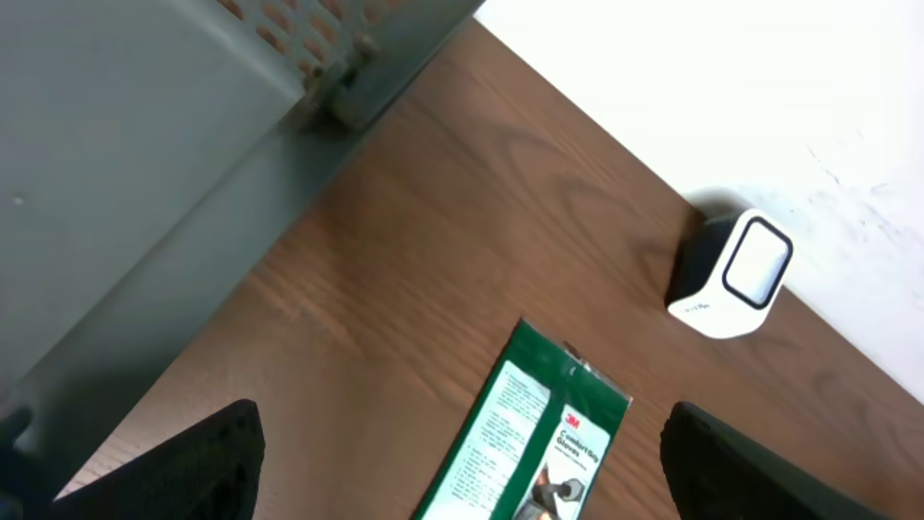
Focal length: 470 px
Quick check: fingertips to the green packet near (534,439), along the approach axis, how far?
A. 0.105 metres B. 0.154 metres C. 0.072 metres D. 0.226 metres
D. 0.226 metres
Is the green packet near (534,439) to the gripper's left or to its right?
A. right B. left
A. right
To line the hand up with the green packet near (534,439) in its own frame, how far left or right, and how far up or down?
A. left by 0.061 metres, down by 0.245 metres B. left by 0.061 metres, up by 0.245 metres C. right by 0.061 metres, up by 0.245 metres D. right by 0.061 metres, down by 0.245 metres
D. right by 0.061 metres, down by 0.245 metres
